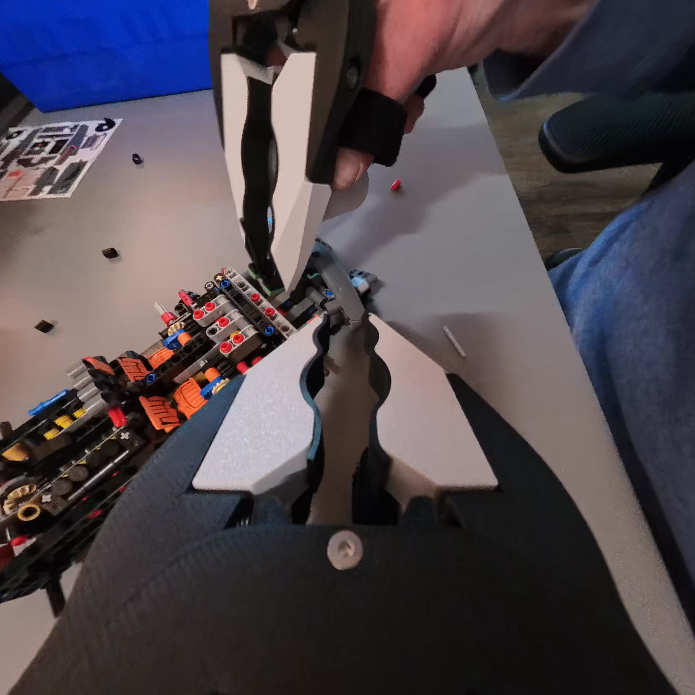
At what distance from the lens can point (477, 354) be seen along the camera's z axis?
0.608 feet

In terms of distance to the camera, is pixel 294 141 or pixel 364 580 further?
pixel 294 141

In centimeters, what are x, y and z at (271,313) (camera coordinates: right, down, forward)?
(-4.5, -2.0, 17.3)

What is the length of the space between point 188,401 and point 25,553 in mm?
89

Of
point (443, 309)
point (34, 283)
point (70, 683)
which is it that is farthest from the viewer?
point (34, 283)

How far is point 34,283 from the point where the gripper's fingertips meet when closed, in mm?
286

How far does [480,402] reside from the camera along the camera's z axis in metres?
0.084

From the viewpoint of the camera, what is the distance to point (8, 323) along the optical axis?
9.07 inches

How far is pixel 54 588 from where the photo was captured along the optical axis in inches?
5.69

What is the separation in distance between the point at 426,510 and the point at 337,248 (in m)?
0.214

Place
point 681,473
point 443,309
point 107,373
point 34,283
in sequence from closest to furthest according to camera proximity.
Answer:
point 681,473 < point 107,373 < point 443,309 < point 34,283

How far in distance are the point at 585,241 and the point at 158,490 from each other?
5.164 ft

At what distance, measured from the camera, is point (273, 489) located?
65 millimetres

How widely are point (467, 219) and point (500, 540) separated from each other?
9.57 inches

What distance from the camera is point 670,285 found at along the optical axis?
0.140m

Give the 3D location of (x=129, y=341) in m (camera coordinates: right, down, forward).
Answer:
(-0.159, -0.004, 0.213)

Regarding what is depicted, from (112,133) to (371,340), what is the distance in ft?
1.491

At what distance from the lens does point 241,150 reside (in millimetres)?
148

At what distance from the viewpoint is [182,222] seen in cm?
26.8

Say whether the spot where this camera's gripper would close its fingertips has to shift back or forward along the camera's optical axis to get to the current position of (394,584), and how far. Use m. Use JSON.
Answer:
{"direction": "back", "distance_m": 0.106}

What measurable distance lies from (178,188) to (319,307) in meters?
0.230

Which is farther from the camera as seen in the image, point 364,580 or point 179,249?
point 179,249

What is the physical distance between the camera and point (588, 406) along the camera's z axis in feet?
0.541

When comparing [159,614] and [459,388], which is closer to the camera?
[159,614]

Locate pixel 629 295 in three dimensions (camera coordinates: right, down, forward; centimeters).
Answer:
(15.4, -2.8, 16.0)

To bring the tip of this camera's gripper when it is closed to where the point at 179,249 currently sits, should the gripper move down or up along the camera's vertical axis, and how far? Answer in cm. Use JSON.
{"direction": "up", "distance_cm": 7.0}

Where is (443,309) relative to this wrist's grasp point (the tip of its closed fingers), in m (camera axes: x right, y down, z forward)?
(0.066, -0.011, 0.051)
